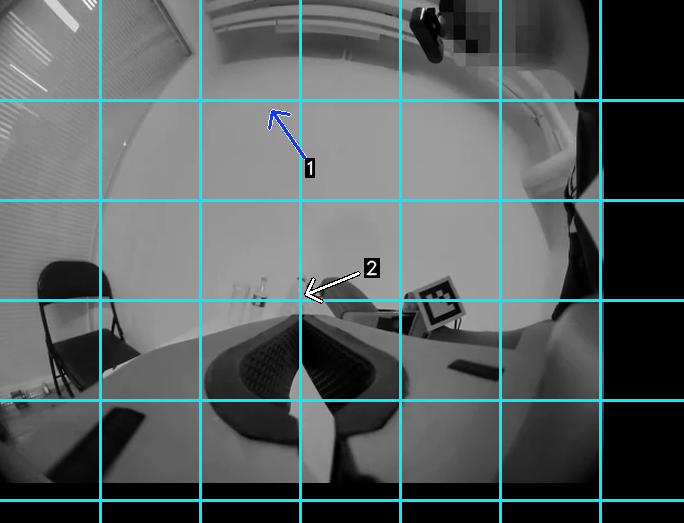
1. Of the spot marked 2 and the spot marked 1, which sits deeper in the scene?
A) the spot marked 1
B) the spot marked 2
A)
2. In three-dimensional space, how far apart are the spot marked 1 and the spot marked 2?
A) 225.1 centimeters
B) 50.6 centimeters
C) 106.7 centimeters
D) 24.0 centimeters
C)
